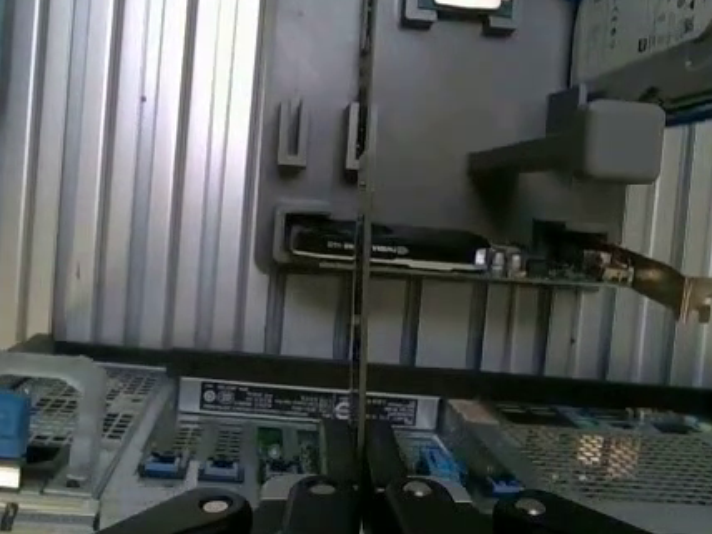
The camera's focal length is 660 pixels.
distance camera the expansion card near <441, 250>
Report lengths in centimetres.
30.2 cm
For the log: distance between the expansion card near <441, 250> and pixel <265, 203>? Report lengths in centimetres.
11.1 cm
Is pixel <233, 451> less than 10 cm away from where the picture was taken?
no
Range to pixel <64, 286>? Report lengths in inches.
13.8 in
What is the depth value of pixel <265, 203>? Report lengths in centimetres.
36.1 cm
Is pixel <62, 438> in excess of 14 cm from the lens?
yes
